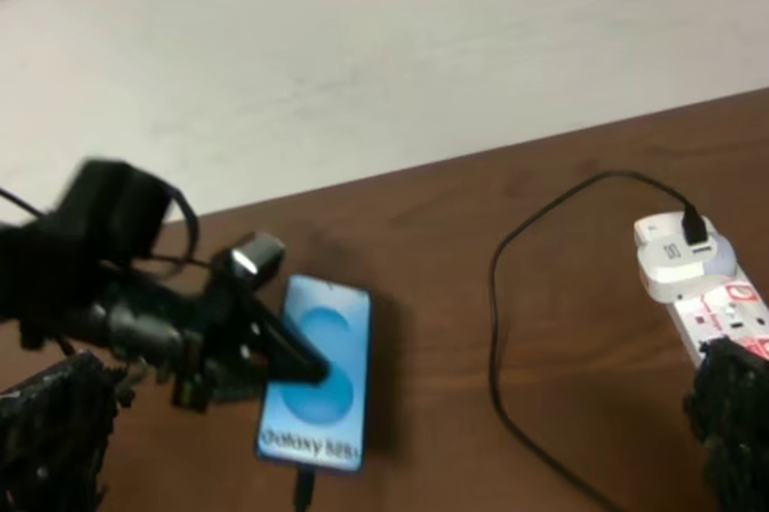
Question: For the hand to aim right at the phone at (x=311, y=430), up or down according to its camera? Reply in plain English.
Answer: Direction: down.

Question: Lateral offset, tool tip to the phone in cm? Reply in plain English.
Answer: Something like 5.4 centimeters left.

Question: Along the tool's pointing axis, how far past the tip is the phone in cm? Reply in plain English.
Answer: Approximately 22.4 centimeters.

